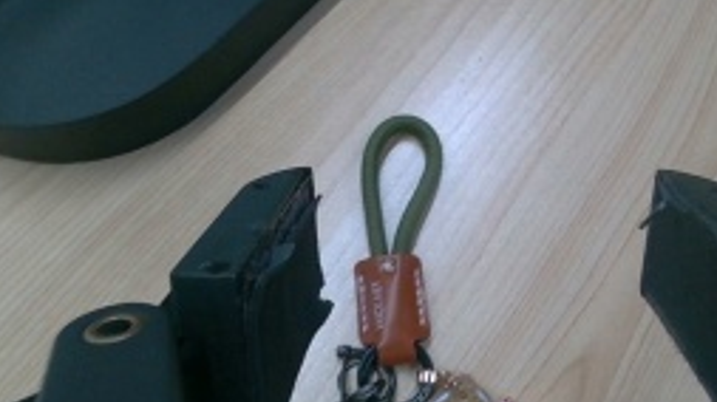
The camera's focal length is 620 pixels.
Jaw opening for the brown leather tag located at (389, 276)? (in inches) 1.0 in.
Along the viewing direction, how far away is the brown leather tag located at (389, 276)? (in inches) 8.9 in.
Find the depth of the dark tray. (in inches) 10.9 in.
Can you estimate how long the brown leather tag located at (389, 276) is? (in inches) 1.5 in.
